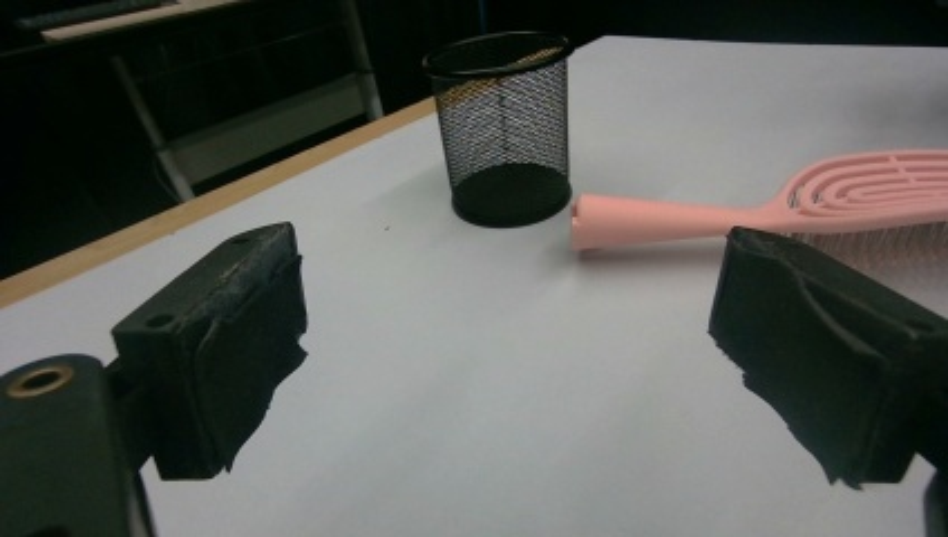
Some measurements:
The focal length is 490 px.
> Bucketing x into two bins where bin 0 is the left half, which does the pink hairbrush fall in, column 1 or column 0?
column 1
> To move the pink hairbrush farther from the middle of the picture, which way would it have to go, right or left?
right
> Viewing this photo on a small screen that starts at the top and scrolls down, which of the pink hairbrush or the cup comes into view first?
the cup
